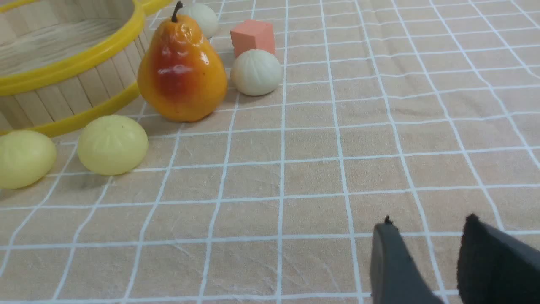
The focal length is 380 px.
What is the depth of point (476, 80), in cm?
32.5
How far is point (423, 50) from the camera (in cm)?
37.1
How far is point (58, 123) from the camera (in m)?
0.367
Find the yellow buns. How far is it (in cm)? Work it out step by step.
Pixel: (25, 158)
Opposite edges: (28, 130), (28, 185)
Span in pixels = 185 - 130 = 55 px
Physical span ≈ 4.8 cm
Distance from the camera = focal length × physical span / span in pixels = 380 × 4.8 / 55 = 33.2 cm
